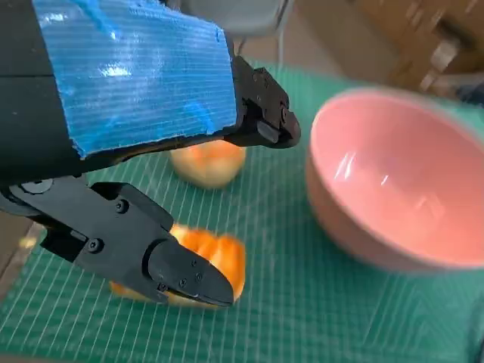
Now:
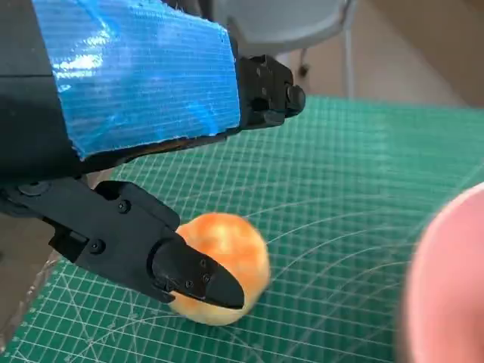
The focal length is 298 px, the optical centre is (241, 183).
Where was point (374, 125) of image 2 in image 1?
[303, 85]
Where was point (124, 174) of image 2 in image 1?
hidden
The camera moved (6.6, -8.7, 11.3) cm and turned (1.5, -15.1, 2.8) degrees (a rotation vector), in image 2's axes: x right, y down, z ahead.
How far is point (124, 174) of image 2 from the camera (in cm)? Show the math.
Match in image 1: hidden, so can't triangulate
Depth by eye ≈ 28.8 cm
